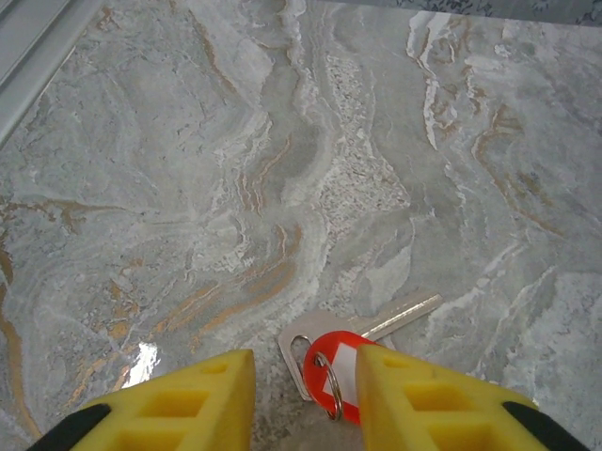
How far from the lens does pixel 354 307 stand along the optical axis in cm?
11.6

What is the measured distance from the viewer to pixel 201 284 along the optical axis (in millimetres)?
119

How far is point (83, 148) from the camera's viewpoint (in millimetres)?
146

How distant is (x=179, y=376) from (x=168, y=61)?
0.151 meters

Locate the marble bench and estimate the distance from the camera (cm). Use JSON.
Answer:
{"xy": [282, 141], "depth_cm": 14.9}

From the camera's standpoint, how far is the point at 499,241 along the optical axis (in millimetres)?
128

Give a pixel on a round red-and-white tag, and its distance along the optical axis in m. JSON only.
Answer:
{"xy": [342, 363], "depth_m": 0.104}

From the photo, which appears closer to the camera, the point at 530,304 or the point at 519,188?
the point at 530,304

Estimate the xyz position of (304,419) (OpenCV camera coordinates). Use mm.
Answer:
(1, 53, 100)

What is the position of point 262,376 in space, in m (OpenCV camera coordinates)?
(-0.011, 0.044, 0.106)

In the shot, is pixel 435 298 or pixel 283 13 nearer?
pixel 435 298

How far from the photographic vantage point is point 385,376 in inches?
2.88

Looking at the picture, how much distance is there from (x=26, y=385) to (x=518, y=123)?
200 mm

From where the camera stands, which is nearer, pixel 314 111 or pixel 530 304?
pixel 530 304

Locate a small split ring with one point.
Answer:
[328, 388]

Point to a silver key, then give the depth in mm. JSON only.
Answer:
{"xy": [399, 318], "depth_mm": 115}

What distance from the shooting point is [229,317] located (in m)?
0.114

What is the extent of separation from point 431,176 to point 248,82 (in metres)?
0.091

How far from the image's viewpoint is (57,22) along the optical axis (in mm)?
188

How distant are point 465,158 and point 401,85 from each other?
0.153 feet

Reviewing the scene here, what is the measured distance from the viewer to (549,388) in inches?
4.13
